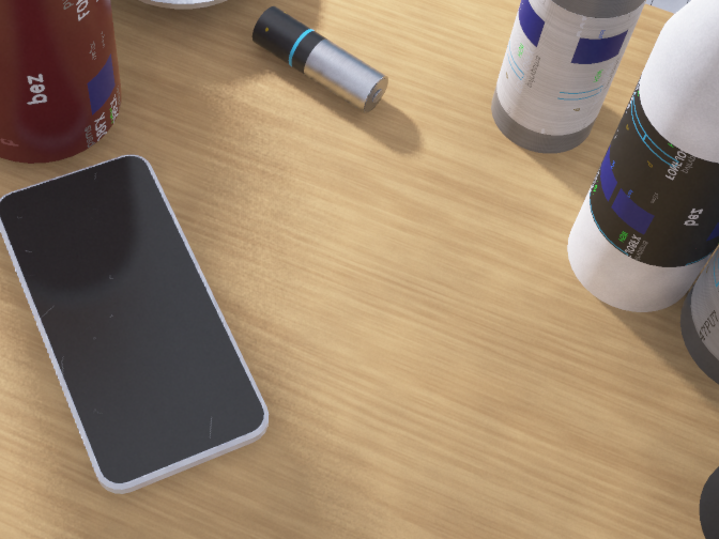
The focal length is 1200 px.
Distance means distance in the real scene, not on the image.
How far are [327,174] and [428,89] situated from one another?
7.5cm

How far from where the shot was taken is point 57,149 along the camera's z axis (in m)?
0.550

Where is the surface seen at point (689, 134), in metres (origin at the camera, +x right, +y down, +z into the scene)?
(0.121, -0.050, 0.446)

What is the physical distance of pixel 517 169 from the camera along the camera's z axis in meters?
0.586

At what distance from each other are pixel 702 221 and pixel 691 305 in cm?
6.1

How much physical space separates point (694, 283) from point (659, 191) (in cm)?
8.7

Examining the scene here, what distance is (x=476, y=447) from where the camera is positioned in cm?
51.0

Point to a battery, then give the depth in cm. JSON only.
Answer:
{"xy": [320, 59], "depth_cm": 58.6}

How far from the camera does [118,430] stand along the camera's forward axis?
490 mm

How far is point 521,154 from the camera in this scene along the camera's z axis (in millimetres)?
591

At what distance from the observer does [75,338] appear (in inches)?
20.04

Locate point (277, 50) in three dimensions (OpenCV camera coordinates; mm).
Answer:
(-41, -108, 595)

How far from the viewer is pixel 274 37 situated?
0.593m

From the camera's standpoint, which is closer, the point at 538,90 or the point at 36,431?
the point at 36,431

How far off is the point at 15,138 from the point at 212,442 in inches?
6.62

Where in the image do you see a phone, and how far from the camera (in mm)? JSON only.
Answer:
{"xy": [129, 323], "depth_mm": 515}

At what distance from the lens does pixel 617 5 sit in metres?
0.505
